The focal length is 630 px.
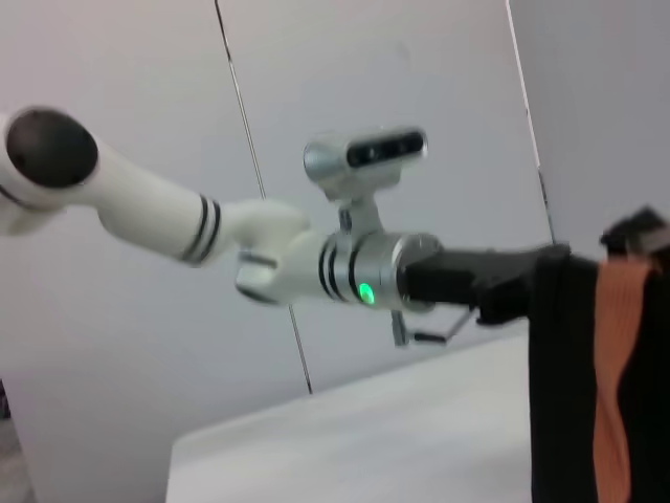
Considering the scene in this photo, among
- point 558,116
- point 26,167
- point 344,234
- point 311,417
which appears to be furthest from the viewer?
point 558,116

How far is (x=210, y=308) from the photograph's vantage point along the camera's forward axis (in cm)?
87.2

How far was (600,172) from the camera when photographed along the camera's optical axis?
0.81m

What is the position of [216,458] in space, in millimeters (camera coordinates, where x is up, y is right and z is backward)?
(-231, -142, -719)

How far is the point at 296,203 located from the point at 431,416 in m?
0.35

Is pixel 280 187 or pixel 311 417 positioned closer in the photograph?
pixel 311 417

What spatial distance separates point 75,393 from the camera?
843mm

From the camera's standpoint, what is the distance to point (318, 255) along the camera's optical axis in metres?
0.56

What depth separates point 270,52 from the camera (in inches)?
34.23

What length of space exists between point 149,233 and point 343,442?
0.31 m

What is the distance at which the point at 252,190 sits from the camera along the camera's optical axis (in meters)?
0.87

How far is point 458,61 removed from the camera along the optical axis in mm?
913

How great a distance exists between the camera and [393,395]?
790 millimetres

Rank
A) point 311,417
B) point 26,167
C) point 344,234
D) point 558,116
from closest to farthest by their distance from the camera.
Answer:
point 26,167 → point 344,234 → point 311,417 → point 558,116

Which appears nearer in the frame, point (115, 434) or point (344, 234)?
point (344, 234)

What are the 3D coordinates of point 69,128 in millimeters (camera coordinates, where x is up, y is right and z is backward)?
(94, -205, -482)

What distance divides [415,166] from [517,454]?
46.2 cm

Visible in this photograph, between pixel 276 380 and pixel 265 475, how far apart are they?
0.25m

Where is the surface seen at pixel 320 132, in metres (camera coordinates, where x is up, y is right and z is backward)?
(0.168, -0.030, -0.884)

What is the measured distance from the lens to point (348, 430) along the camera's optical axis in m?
0.71

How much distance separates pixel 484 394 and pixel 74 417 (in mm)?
530

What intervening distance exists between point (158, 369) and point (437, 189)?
0.46m

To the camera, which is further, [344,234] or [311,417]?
[311,417]
